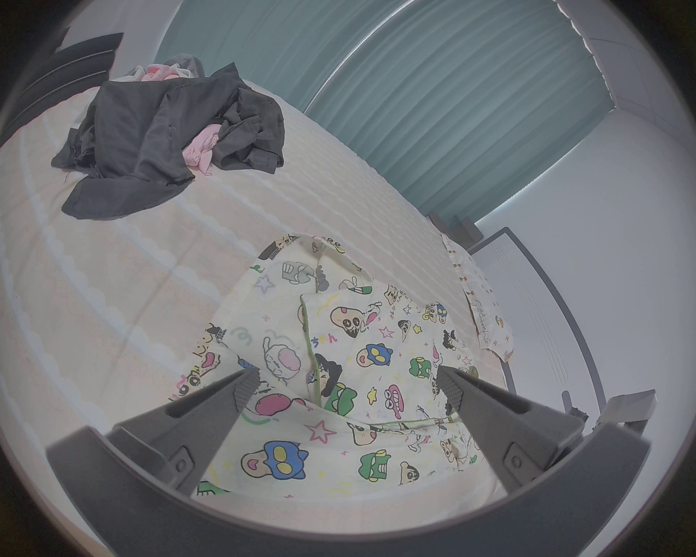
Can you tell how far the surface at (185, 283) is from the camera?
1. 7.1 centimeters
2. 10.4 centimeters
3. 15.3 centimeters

3. 15.3 centimeters

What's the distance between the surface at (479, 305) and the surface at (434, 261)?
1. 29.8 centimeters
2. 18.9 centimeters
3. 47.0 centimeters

1. 29.8 centimeters

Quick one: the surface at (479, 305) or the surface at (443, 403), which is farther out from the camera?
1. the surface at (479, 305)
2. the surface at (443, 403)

1. the surface at (479, 305)

